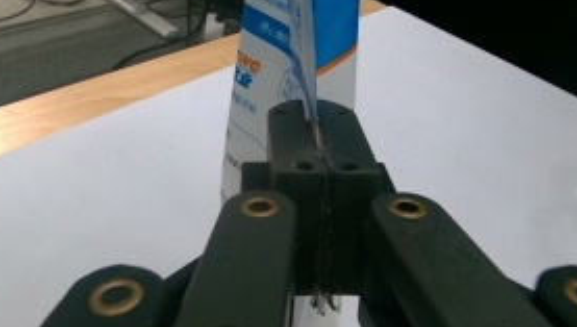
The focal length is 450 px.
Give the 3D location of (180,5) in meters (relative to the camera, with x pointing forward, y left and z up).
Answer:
(1.960, 0.479, 0.700)

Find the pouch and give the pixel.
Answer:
(294,26)

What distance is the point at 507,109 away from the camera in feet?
1.506

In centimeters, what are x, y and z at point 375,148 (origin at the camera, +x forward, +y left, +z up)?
(35.9, -6.9, 1.2)

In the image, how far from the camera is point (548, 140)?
43.1 centimetres

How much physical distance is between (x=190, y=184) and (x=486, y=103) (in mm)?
323

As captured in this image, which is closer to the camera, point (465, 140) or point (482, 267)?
point (482, 267)

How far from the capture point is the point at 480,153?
0.388 metres

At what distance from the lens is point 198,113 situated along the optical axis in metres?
0.342

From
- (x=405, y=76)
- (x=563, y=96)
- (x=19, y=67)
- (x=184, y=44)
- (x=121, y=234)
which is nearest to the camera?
(x=121, y=234)

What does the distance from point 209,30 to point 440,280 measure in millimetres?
1928

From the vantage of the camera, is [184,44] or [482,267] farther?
[184,44]

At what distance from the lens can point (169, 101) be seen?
0.346m

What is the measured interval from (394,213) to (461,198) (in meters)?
0.281

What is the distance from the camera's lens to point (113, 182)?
0.272 metres

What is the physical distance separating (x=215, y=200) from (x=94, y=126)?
10.3cm

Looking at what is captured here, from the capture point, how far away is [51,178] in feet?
0.864

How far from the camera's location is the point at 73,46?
5.129 ft
